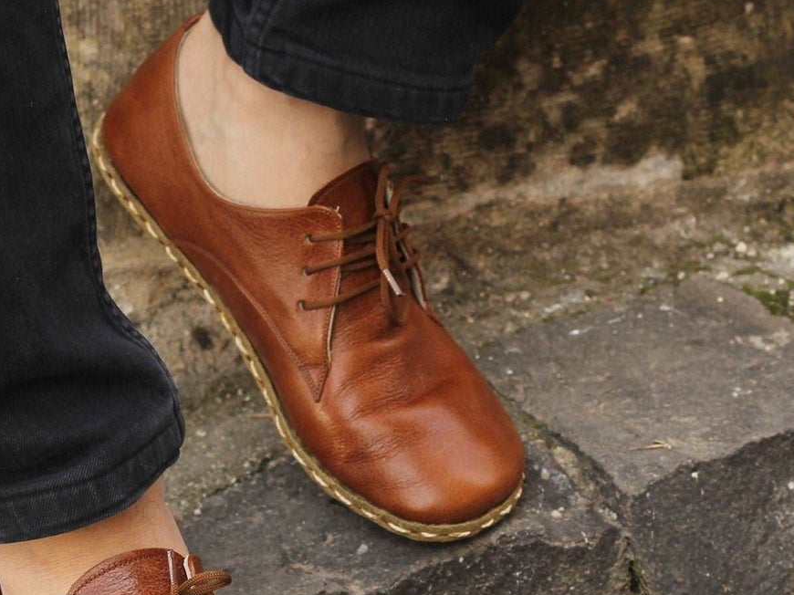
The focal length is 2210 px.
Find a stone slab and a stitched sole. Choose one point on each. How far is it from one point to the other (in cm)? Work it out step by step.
Stone slab: pixel (403, 590), depth ≈ 94.4 cm
Stitched sole: pixel (268, 389), depth ≈ 97.3 cm
Gap across the image ≈ 10.4 cm
Depth gap = 97.3 - 94.4 = 2.9 cm
Straight-line distance = √(gap across the image² + depth gap²) = √(10.4² + 2.9²) = 10.8 cm
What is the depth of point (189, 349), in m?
1.078
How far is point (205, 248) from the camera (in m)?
0.978
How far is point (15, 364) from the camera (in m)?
0.781
